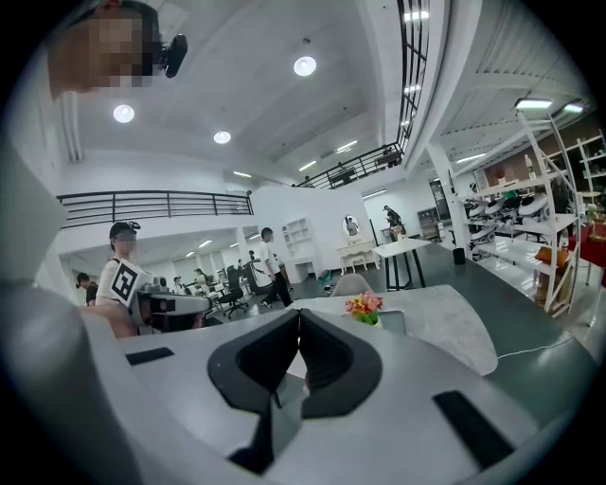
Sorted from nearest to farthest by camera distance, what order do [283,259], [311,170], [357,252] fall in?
[357,252], [283,259], [311,170]

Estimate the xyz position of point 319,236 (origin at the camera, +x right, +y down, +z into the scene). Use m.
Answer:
(0.502, -0.104, 4.288)

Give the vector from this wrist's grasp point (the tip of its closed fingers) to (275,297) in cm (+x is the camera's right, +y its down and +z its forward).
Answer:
(-67.8, 137.6, 321.9)

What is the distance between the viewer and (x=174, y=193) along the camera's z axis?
3212 mm

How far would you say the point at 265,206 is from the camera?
5.121 meters

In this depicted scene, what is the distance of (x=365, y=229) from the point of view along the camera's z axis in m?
3.667

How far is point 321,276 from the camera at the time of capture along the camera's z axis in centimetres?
401.0

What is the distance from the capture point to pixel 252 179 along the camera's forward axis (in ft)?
22.910

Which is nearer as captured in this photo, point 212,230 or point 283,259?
point 212,230

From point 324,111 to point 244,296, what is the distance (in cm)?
751.2

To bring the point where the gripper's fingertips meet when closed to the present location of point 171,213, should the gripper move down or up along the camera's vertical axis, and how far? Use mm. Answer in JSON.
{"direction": "up", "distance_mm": 800}

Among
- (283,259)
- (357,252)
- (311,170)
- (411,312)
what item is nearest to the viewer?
(411,312)

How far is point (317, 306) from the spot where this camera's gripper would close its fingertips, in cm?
99.7

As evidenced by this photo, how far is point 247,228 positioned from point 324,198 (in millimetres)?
3271

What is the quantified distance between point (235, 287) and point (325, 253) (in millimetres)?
2673

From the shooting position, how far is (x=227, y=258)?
649.0cm

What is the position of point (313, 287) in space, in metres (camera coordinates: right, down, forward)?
(0.277, 1.211, 3.505)

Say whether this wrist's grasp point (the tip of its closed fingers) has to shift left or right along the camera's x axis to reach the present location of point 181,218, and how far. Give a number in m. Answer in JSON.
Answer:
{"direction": "left", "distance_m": 3.344}

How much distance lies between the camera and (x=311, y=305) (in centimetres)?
103.6

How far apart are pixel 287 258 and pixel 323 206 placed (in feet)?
6.985

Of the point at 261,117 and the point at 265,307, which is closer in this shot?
the point at 265,307

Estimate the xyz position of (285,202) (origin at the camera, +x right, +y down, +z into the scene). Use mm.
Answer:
(-587, -1260, 4673)

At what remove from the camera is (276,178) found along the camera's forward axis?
24.078 feet

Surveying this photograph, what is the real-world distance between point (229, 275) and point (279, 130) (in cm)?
570.8

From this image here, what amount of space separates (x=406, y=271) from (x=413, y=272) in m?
0.198

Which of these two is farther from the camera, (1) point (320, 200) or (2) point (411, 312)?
(1) point (320, 200)

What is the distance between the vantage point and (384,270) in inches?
118.99
